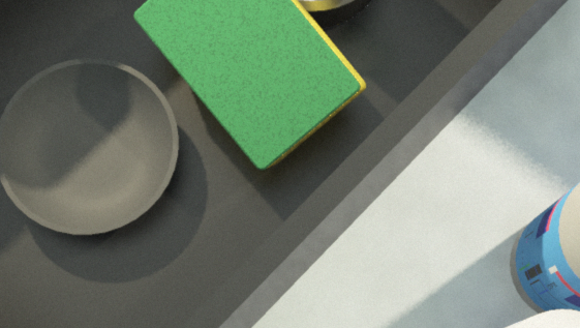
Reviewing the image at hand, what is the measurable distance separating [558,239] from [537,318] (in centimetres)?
4.2

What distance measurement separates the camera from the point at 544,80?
1.884 feet

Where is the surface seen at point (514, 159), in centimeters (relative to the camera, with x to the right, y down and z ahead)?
(12.5, -0.2, 56.3)

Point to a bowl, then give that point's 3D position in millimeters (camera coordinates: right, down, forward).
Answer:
(86, 146), at (-111, -10, 557)

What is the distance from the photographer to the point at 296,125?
51.4 cm

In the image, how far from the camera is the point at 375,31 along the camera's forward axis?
1.896 ft

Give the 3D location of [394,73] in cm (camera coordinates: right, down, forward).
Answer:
(5.9, -5.1, 57.2)

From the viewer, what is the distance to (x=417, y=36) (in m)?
0.577

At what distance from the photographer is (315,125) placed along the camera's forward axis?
0.513 m

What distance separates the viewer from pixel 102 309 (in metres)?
0.540

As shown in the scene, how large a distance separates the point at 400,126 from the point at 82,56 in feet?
0.706

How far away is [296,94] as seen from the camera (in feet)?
1.682

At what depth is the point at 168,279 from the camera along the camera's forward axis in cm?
54.4
